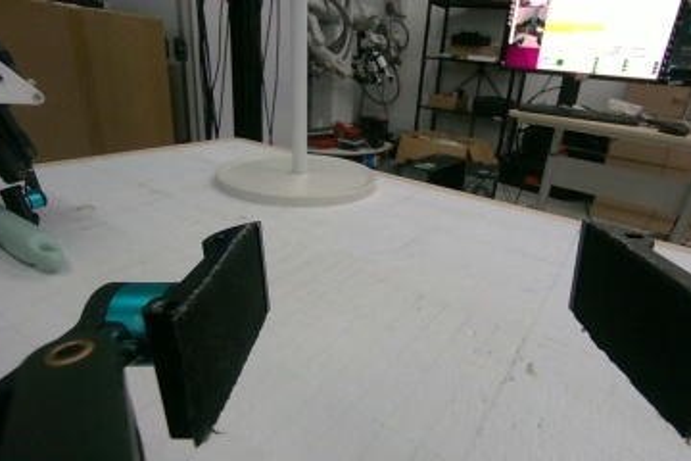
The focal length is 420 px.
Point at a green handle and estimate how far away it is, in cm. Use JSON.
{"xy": [18, 239], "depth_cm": 30.7}
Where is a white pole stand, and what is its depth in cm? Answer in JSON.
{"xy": [296, 177], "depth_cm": 54.0}
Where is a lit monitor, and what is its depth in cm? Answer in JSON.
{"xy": [599, 33], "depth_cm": 159.8}
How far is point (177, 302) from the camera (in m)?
0.06
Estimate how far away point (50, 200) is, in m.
0.43
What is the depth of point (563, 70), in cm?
169.4
